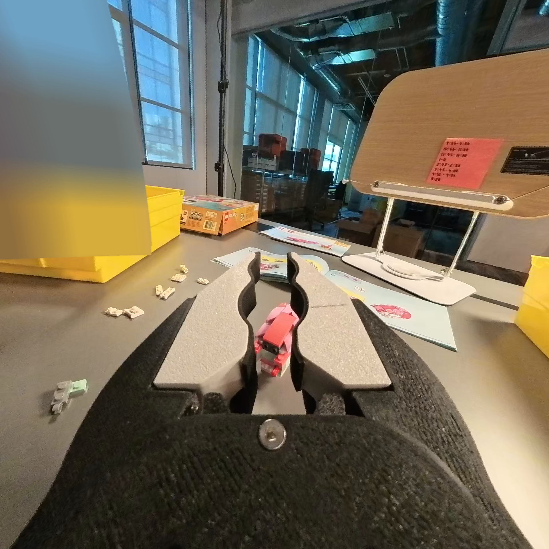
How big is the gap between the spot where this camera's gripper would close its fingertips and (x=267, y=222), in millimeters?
664

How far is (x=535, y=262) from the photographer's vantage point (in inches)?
12.52

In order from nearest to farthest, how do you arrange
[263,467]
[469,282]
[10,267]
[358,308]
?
[263,467] → [358,308] → [10,267] → [469,282]

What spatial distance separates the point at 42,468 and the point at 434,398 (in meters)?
0.199

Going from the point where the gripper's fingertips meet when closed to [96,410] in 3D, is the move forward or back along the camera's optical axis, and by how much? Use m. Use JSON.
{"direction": "back", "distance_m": 0.095}

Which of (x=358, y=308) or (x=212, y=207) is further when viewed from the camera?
(x=212, y=207)

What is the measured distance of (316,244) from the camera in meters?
0.614

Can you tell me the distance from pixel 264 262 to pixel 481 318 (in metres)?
0.358

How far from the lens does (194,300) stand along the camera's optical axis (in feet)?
0.312

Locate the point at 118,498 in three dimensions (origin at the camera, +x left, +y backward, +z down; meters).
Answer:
(0.028, -0.042, 0.041)

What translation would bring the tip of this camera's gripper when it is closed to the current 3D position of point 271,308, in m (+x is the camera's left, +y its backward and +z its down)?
(0.003, -0.152, 0.059)

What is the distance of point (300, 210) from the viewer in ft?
15.441

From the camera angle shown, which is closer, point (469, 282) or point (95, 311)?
point (95, 311)

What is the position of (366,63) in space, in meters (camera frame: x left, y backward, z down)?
(-1.552, -3.889, -3.570)

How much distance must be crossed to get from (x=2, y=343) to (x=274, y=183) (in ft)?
14.372

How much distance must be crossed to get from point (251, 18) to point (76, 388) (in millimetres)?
4076

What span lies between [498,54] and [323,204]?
255.5 centimetres

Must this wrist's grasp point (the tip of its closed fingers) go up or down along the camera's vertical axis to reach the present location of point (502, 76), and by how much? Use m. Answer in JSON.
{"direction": "up", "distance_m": 0.297}

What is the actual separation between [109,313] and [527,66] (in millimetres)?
668

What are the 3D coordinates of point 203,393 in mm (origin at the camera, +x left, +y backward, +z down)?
(20, -63, 33)

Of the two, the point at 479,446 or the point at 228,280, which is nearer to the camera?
the point at 228,280

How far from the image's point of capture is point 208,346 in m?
0.075

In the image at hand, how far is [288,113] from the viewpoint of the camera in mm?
4927

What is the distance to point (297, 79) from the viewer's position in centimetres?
478.2

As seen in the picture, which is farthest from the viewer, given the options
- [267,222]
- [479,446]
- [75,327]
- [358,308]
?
[267,222]

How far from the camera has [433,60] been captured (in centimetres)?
362.4

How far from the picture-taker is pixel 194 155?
3.388 metres
